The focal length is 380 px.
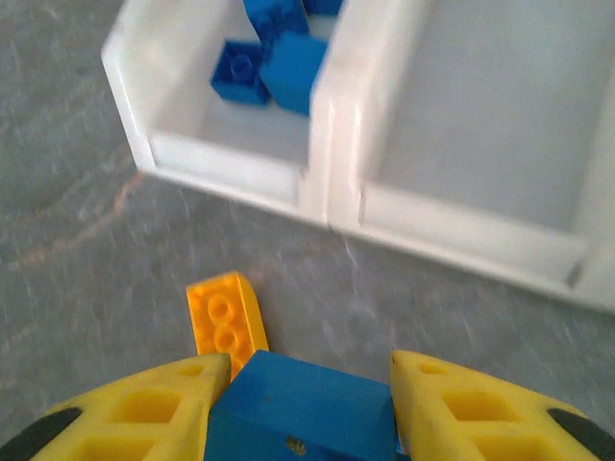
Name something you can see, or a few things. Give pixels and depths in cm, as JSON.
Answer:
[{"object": "long white plastic tray", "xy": [326, 144], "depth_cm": 15.6}, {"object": "blue studded plastic brick", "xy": [299, 419], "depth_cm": 7.8}]

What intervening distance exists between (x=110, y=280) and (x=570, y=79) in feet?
0.969

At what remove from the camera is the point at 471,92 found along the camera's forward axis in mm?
209

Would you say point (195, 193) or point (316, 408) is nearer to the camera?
point (316, 408)

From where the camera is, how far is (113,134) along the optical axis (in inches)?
10.60

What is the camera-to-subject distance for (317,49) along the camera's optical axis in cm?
20.2

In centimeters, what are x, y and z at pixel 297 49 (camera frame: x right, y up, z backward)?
(-0.8, 9.8, -20.5)

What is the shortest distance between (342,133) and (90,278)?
0.200 metres

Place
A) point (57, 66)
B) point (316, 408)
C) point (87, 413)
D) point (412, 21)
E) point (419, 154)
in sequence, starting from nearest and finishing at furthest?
point (87, 413), point (316, 408), point (412, 21), point (419, 154), point (57, 66)

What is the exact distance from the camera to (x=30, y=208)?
0.896 ft

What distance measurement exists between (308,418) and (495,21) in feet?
0.770

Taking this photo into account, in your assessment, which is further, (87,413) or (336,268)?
(336,268)

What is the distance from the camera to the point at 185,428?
58 millimetres

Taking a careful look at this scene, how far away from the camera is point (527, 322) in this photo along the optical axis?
0.182 m

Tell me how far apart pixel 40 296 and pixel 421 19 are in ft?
0.989

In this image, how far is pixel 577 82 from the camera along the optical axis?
0.197 metres

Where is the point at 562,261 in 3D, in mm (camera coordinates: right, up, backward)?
(99, -14, -147)

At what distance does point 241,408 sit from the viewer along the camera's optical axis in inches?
3.10
